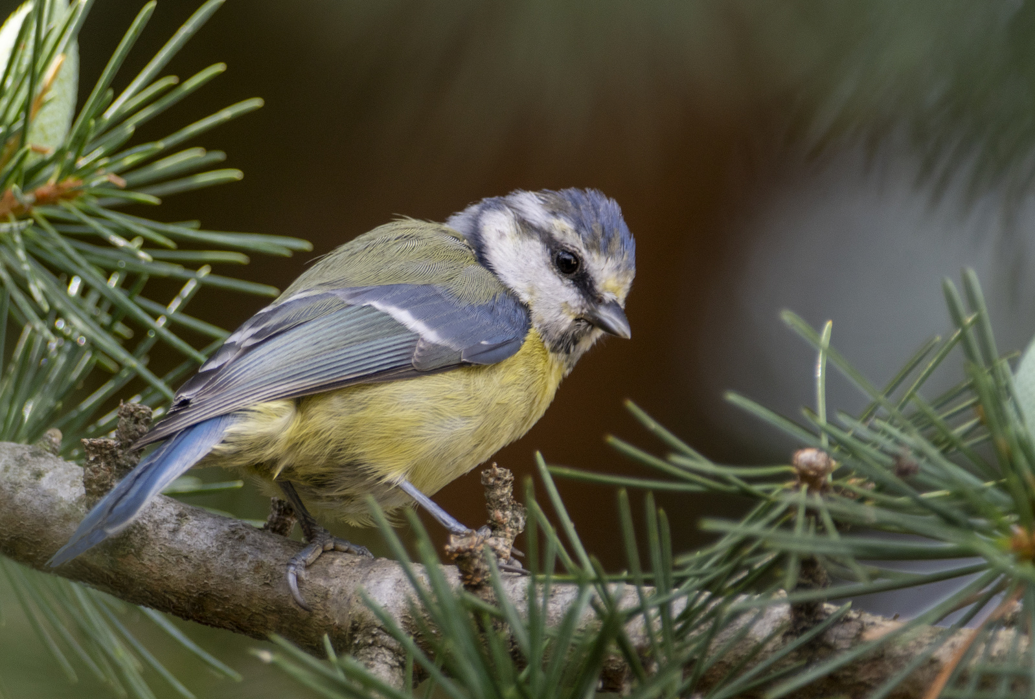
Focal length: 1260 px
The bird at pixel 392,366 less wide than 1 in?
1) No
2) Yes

1)

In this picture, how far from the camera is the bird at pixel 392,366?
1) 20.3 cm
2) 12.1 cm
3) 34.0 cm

1)

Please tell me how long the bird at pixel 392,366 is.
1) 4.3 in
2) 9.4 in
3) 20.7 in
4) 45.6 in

1)

